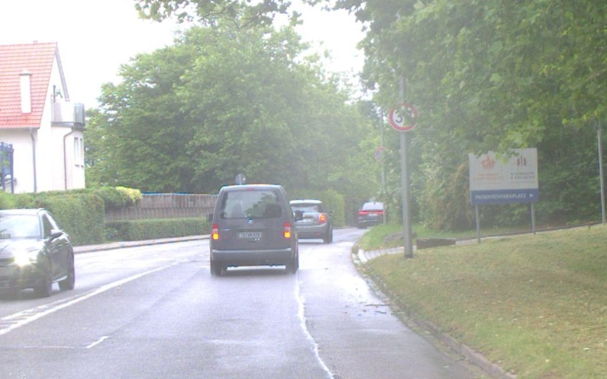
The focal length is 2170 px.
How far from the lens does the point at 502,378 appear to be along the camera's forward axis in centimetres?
1821

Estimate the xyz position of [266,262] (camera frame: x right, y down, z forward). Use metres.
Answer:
(-0.74, 1.44, 43.22)

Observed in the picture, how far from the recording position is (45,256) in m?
35.1

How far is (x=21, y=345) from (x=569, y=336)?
6053 millimetres

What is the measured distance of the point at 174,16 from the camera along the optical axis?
1152 inches

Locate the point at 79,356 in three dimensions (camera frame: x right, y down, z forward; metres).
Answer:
(-2.16, 1.60, 20.84)

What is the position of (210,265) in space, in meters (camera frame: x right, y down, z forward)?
(-1.84, 1.51, 43.34)

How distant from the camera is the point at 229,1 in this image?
29911 mm

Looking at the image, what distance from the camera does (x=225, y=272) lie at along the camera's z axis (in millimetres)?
43383

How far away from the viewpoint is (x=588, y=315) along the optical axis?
74.4 feet

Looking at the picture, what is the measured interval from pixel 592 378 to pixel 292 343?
758cm

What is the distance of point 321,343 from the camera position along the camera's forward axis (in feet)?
75.7

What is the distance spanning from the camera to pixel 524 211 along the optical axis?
2266 inches

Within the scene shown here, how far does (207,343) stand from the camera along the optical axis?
23002 mm
